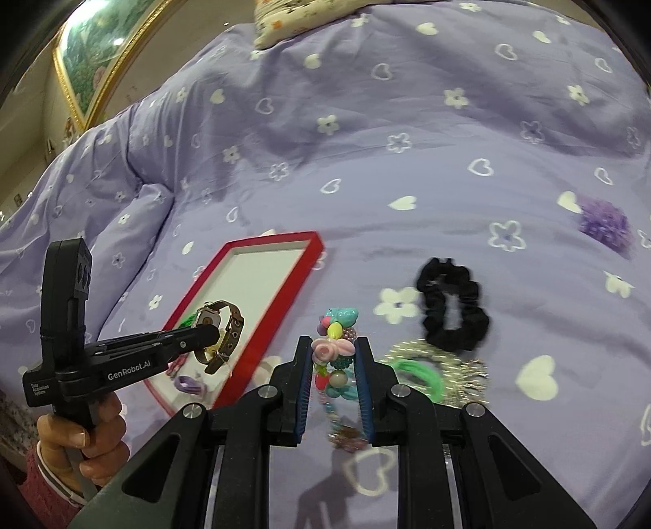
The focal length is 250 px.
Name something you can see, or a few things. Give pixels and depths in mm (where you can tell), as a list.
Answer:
- tray (281, 291): 275 mm
- black scrunchie (452, 311): 192 mm
- purple tulle flower (604, 222)
- green clip (435, 385): 153 mm
- colourful bead bracelet (336, 346)

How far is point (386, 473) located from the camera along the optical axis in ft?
0.43

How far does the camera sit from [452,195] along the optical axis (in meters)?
0.29

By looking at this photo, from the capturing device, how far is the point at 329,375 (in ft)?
0.40

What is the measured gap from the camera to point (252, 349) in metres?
0.24

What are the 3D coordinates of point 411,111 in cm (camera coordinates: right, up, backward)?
(14.3, 29.7, -35.6)

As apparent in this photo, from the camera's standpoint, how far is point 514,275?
19.0 cm

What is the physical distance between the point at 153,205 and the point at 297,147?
53.0 cm

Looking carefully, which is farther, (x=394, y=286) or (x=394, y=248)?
(x=394, y=248)

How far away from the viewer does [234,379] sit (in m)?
0.22

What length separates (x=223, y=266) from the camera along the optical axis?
430mm

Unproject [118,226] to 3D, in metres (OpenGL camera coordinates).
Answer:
(-0.652, 0.161, -0.551)

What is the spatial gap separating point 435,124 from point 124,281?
855mm

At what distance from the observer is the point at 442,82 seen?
30.2cm

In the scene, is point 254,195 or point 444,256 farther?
point 254,195

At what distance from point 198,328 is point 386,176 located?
1.084ft

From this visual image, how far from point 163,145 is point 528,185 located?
34.19 inches

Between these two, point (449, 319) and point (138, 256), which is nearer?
point (449, 319)
